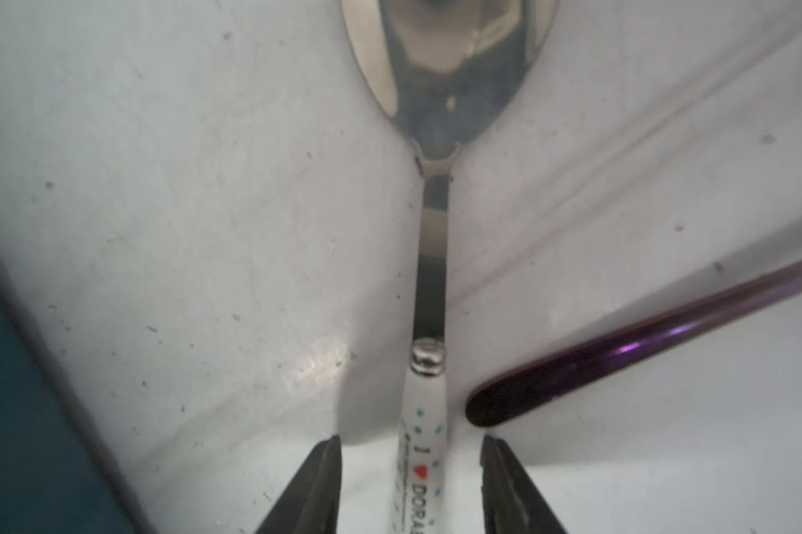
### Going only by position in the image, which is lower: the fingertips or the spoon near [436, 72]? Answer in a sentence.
The fingertips are lower in the image.

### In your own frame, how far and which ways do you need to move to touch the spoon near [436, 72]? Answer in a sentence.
My fingers reach the spoon near [436, 72] once I move 0.4 cm to the right, 8.7 cm up and 1.0 cm forward.

